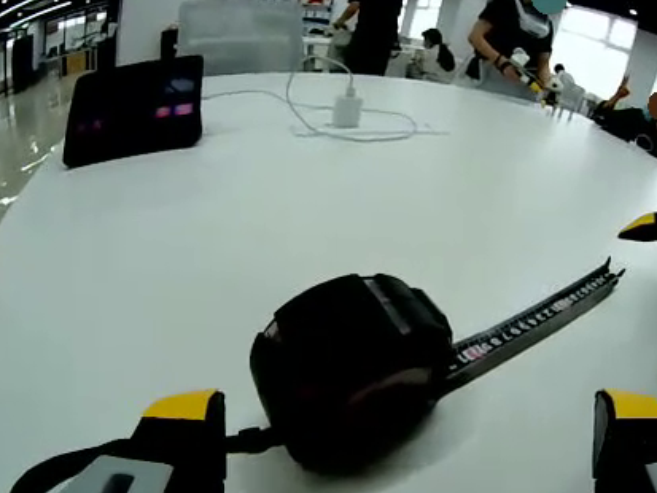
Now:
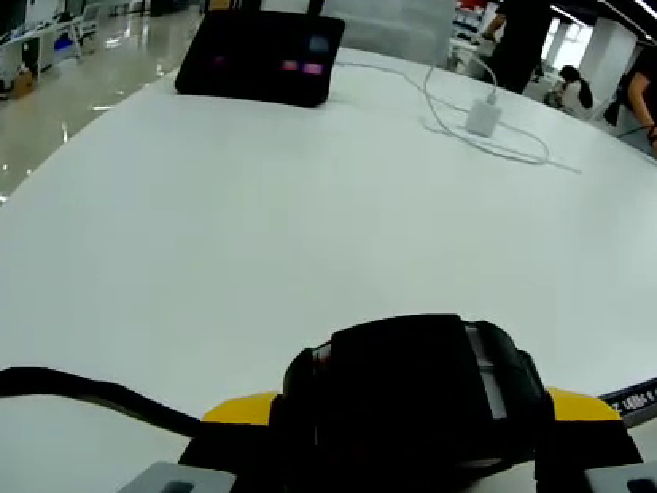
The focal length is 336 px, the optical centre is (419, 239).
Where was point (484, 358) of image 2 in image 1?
[383, 296]
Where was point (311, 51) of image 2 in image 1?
[178, 93]
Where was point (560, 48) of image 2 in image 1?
[413, 18]
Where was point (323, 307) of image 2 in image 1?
[256, 316]
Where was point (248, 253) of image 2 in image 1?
[180, 293]
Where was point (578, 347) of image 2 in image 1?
[480, 283]
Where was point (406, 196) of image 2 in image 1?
[294, 202]
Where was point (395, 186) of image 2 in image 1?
[282, 196]
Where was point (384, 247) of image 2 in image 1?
[288, 251]
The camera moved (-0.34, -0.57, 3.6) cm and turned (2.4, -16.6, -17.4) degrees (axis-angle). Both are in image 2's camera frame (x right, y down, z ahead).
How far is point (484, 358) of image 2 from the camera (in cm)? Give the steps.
In image 1: (383, 296)
Lens distortion: too large to triangulate
Depth by eye ~ 8.4 cm
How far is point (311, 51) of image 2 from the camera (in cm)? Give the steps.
In image 1: (178, 93)
Lens distortion: too large to triangulate
Depth by eye ~ 40.0 cm
